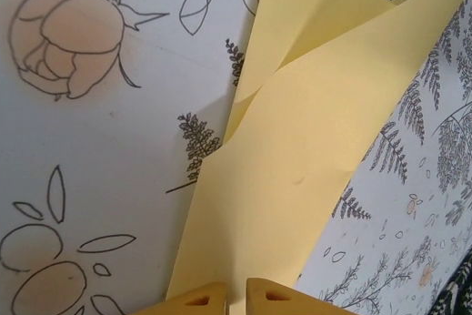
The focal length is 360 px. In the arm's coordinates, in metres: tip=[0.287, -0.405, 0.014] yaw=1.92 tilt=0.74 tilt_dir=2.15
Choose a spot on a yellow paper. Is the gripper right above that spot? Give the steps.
Yellow paper: at (319, 88)
Going straight down, the gripper lands at: (232, 294)
Offset right in the image ≈ 0.028 m
Offset up in the image ≈ 0.051 m
Image right, in the arm's axes = (cos(yaw), sin(yaw)) = (cos(1.92), sin(1.92)) = (-0.342, 0.940)
Image up, in the arm's axes = (-sin(yaw), cos(yaw)) = (-0.940, -0.342)
Move = offset right × image right + offset up × image up = 0.028 × (-0.342, 0.940) + 0.051 × (-0.940, -0.342) = (-0.058, 0.009) m
New position = tip + move = (0.287, -0.405) + (-0.058, 0.009) = (0.229, -0.396) m
Length of the move = √((-0.058)² + 0.009²) = 0.059 m
Lined up (within 0.02 m)? 0.059 ≥ 0.02, so no
